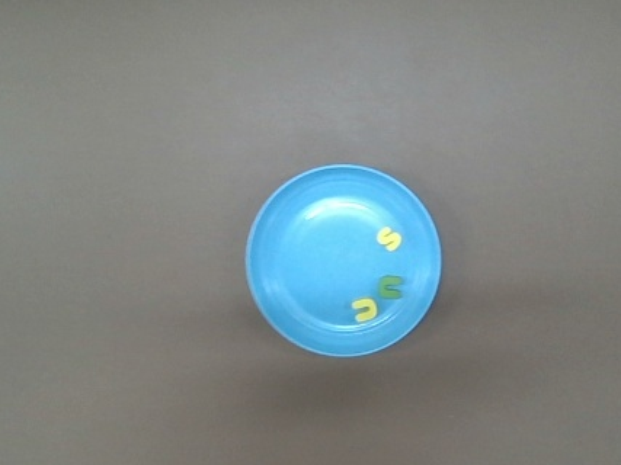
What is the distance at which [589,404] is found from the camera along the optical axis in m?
0.58

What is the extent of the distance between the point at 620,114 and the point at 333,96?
0.29 meters

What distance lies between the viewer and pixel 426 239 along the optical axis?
1.864ft

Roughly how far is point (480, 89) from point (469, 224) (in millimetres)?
136

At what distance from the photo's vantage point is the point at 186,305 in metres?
0.61

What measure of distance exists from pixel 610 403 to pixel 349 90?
0.43 meters

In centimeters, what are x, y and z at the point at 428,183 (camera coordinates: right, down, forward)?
(12.2, -5.0, 58.2)

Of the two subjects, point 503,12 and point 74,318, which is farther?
point 74,318

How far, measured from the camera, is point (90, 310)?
625 millimetres

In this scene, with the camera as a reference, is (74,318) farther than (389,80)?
Yes

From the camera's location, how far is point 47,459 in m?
0.64

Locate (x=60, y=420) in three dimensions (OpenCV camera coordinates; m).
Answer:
(-0.286, 0.216, 0.638)

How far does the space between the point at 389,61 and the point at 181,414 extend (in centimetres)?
44.1

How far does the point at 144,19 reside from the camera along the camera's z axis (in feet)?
1.95

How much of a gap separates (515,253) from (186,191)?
351 mm

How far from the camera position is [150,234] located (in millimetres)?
612

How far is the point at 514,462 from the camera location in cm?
59.5

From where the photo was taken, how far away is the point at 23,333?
24.95 inches

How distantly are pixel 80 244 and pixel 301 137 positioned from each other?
0.27 m

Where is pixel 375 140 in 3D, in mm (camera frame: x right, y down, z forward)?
(67, -94, 584)
